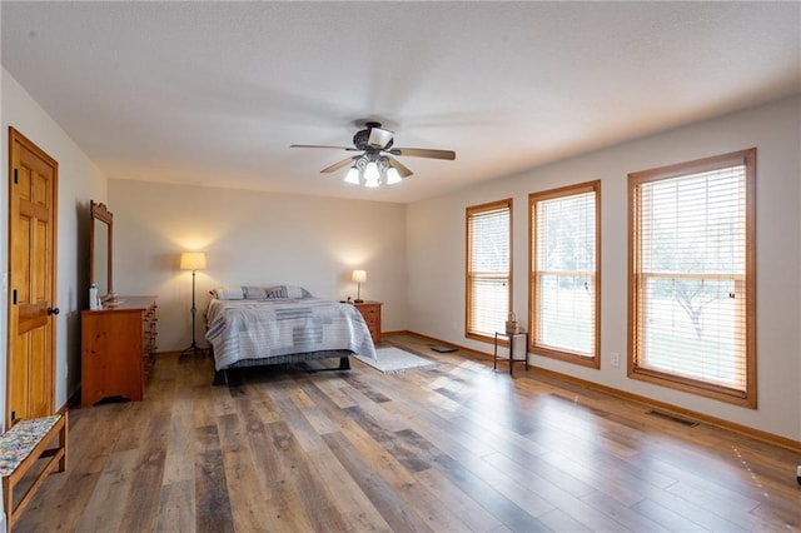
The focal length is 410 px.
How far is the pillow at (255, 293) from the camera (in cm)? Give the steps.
Edges: (242, 292), (266, 293)
Actual size ≈ 34.0 cm
Size in the image = sqrt((266 - 242)^2 + (293 - 292)^2) = 24 px
Depth = focal length * actual size / size in the image = 410 * 34.0 / 24 = 580.8 cm
